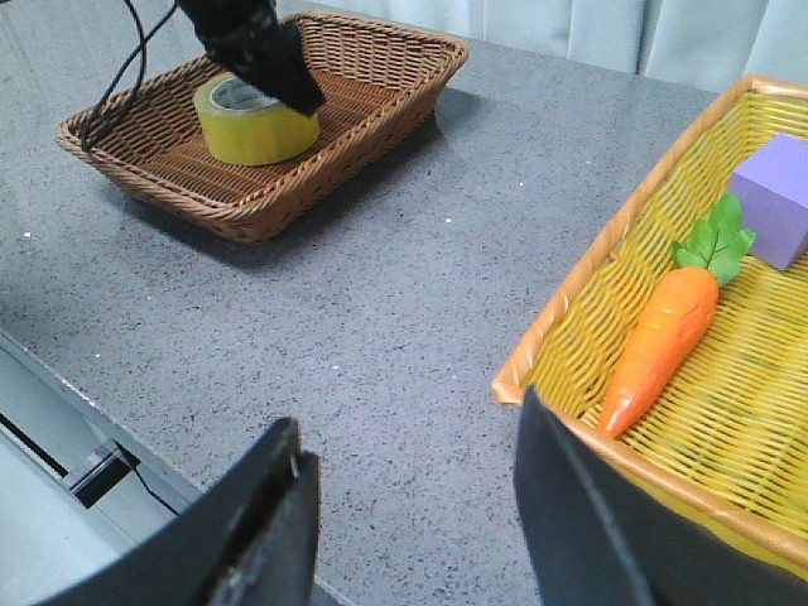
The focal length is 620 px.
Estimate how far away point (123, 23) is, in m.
0.917
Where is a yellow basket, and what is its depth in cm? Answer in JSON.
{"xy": [720, 448], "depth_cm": 35.1}
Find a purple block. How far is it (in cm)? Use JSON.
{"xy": [770, 183], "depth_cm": 41.7}
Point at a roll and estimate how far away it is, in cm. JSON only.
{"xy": [250, 129], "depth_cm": 55.4}
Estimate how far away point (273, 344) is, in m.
0.438
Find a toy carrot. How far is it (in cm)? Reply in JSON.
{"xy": [677, 314], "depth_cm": 38.0}
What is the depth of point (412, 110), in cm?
57.8
